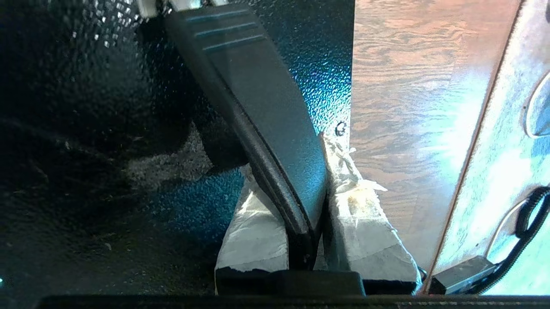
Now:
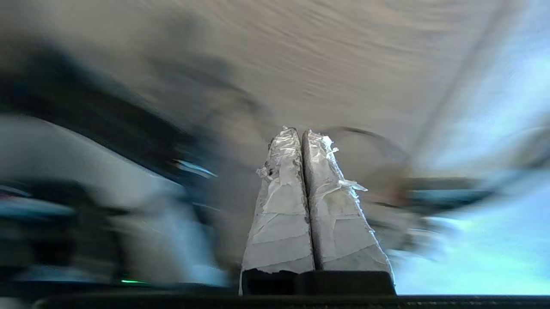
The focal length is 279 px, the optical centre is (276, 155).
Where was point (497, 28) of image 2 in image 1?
[470, 171]
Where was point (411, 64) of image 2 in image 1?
[419, 210]
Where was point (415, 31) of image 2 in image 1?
[418, 189]
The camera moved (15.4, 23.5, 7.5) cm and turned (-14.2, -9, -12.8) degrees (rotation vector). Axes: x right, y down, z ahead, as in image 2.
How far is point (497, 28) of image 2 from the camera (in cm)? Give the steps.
In image 1: (470, 171)
Lens distortion: small
Without the rotation = (470, 171) rotated by (14.2, 9, 12.8) degrees = (541, 153)
Parallax in y = 153 − 28 = 125 px
Pixels from centre = 153 − 155 = -2 px
Depth = (focal length × move down − pixels from centre × move ahead) / parallax = (279 × 23.5 − (-2) × 7.5) / 125 = (6556.5 − (-15)) / 125 = 6571.5 / 125 = 52.6 cm
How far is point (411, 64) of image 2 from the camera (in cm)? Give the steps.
In image 1: (419, 210)
Lens distortion: small
Without the rotation = (419, 210) rotated by (14.2, 9, 12.8) degrees = (464, 180)
Parallax in y = 180 − 64 = 116 px
Pixels from centre = 180 − 155 = 25 px
Depth = (focal length × move down − pixels from centre × move ahead) / parallax = (279 × 23.5 − 25 × 7.5) / 116 = (6556.5 − 187.5) / 116 = 6369 / 116 = 54.9 cm
